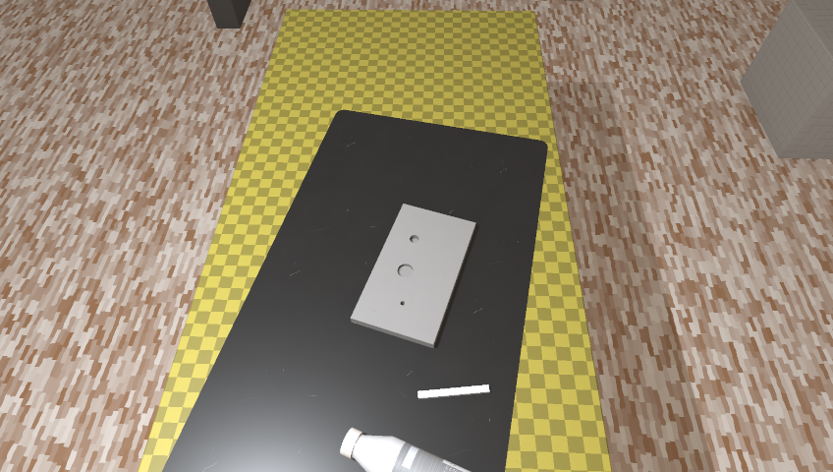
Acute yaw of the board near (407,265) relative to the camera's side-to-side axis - 71 deg
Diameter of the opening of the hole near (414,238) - 1.4 centimeters
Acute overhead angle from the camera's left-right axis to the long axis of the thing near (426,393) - 5 deg
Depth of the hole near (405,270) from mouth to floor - 0.6 centimeters
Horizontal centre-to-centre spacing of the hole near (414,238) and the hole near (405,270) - 5.4 centimeters
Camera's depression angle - 55 deg
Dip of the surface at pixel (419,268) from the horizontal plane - 0 deg
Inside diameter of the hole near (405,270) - 2.2 centimeters
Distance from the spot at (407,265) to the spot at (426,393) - 18.1 centimeters
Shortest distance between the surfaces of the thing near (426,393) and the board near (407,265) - 5.4 centimeters
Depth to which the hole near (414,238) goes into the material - 0.8 centimeters
